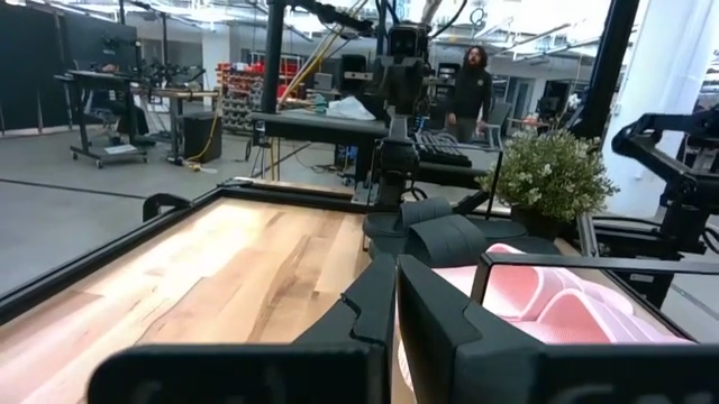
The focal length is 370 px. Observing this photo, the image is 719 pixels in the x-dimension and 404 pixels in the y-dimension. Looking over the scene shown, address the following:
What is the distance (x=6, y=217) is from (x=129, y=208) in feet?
2.507

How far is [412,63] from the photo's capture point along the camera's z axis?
52.9 cm

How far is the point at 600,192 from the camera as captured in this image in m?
0.598

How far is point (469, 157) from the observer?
1.106 meters

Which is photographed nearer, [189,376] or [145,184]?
[189,376]

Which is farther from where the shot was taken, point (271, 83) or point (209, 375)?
point (271, 83)

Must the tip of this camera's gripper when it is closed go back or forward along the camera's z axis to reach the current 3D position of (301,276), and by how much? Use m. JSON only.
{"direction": "forward", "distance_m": 0.383}

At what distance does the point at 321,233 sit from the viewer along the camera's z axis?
2.092ft

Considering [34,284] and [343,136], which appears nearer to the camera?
[34,284]

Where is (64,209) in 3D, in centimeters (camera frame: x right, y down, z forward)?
(-235.6, 2.8, 283.8)

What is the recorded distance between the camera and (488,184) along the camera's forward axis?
68.3 centimetres

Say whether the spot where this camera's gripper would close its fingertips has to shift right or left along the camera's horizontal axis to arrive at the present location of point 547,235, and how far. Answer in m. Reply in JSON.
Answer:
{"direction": "right", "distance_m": 0.315}

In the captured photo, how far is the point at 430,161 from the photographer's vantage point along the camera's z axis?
3.594ft

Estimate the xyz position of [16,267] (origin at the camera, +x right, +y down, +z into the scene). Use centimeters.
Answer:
(-195.8, 35.0, 203.2)

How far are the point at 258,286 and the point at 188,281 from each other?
8.9 centimetres

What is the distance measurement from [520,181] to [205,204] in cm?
58.9

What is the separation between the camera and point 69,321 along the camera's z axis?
0.367m

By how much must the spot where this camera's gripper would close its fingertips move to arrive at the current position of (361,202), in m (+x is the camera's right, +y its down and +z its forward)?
(-0.014, -0.026, 0.659)

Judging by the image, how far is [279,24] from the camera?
1116 mm

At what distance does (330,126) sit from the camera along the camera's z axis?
1.101 meters

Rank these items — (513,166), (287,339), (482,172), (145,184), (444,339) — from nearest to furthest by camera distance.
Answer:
1. (444,339)
2. (287,339)
3. (513,166)
4. (482,172)
5. (145,184)

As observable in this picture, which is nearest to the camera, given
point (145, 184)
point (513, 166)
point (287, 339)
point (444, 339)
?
point (444, 339)

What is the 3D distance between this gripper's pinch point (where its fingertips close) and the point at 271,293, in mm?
370

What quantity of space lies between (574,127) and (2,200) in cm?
396.3

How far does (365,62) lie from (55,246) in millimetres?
2659

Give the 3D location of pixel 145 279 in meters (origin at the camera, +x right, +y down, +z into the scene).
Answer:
(-0.271, 0.093, 0.450)

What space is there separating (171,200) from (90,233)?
2417 mm
